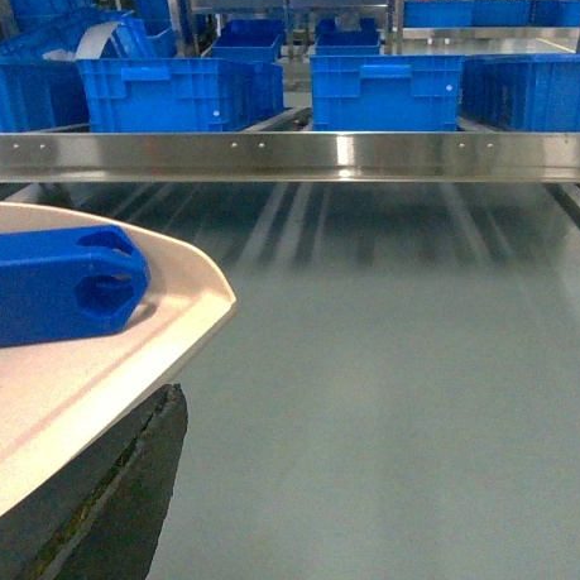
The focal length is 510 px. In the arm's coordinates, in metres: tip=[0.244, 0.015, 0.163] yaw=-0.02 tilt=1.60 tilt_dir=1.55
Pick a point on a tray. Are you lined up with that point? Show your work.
Tray: pixel (56, 377)
Going straight down, the gripper lands: below the picture
Error right in the picture: about -0.145 m
Error up in the picture: about 0.105 m
Picture right, in the arm's axes = (cos(yaw), sin(yaw)) = (cos(-0.02), sin(-0.02)) = (1.000, -0.020)
Picture up, in the arm's axes = (-sin(yaw), cos(yaw)) = (0.020, 1.000)
Move = error right * picture right + error up * picture up = -0.145 * (1.000, -0.020) + 0.105 * (0.020, 1.000) = (-0.143, 0.108) m
Goal = tip + move = (0.244, 0.015) + (-0.143, 0.108) = (0.101, 0.123) m
Length of the move = sqrt((-0.143)^2 + 0.108^2) = 0.179 m
Lined up (within 0.02 m)? 0.179 >= 0.02, so no
